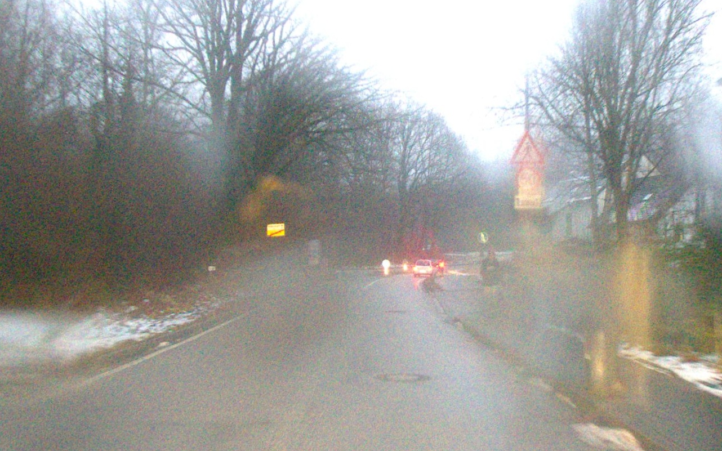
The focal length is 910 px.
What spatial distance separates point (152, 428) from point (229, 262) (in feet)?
107

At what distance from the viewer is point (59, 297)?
21.0m

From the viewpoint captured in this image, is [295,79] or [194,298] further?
[295,79]

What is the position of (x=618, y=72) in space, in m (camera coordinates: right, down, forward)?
(7.42, -4.20, 26.00)

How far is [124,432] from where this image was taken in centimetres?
818

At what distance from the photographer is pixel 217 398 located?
1013 centimetres

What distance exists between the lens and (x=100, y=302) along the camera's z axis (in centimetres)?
2354

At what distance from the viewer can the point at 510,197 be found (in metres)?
20.1

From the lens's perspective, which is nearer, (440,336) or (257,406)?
(257,406)

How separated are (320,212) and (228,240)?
515cm

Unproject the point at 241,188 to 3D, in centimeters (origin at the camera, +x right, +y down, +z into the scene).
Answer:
(-581, -170, 4464)

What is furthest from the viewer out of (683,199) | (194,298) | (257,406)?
(194,298)

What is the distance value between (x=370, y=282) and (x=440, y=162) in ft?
193

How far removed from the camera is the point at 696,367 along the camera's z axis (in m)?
10.8

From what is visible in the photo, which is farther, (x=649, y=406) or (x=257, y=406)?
(x=257, y=406)

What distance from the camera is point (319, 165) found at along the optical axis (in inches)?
1461

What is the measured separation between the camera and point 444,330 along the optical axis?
2007 centimetres

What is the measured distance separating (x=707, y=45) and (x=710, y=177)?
3.39 meters

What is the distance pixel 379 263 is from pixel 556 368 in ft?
220

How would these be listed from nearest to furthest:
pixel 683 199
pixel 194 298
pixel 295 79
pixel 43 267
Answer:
pixel 43 267 < pixel 683 199 < pixel 194 298 < pixel 295 79

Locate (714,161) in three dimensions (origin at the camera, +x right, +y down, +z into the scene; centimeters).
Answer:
(961, -167, 2440)

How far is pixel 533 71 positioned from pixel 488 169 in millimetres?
7015

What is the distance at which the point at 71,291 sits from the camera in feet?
69.2
